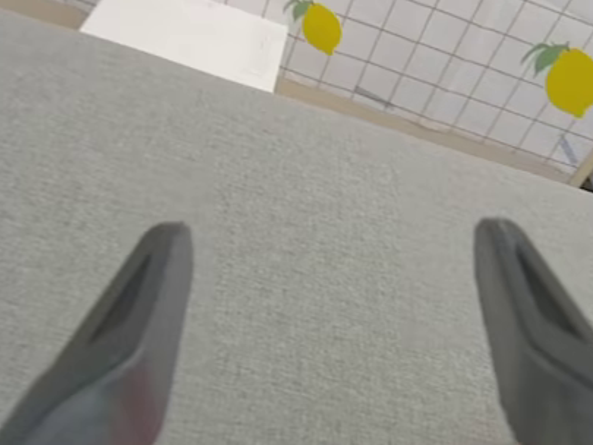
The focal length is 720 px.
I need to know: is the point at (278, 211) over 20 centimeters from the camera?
Yes.

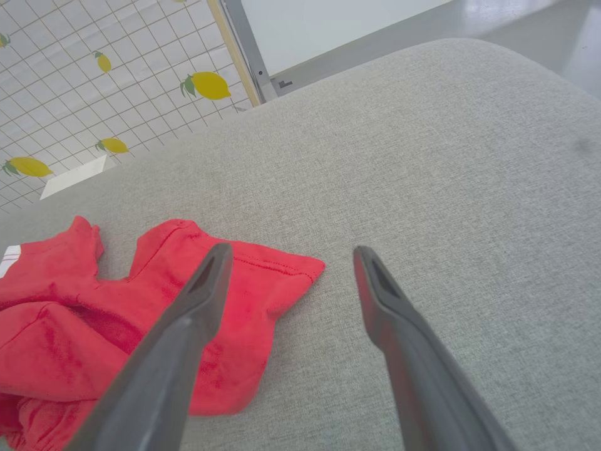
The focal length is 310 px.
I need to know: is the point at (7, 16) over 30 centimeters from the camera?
Yes.

